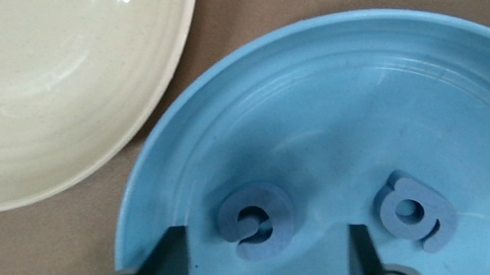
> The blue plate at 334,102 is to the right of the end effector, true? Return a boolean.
true
